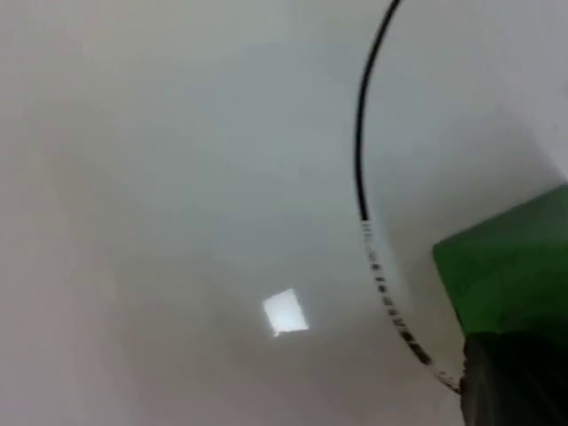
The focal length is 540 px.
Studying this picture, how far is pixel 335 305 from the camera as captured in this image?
14.2 cm

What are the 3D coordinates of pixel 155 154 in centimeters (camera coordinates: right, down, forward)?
(-3.3, -1.7, 13.4)

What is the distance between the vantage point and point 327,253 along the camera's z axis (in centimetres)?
14.3

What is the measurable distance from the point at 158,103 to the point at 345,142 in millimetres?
50

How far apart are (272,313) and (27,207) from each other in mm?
63

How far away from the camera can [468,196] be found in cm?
15.5

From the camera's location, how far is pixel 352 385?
14.1 centimetres

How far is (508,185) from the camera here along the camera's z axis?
0.522 ft

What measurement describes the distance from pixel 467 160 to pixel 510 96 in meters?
0.025

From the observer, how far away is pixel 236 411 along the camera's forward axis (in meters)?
0.133

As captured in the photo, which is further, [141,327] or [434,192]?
[434,192]

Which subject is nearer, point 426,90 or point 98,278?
point 98,278

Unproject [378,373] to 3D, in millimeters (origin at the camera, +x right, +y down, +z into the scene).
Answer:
(24, 39, 143)

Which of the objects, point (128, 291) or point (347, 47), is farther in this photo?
point (347, 47)

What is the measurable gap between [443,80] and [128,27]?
87 millimetres

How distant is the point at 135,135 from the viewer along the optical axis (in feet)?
0.438

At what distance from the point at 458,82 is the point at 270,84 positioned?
0.184ft

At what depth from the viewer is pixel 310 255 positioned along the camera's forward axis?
142 mm

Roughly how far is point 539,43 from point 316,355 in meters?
0.116

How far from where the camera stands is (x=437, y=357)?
0.148 m

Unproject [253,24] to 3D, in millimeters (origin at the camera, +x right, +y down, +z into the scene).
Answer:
(-9, -52, 144)
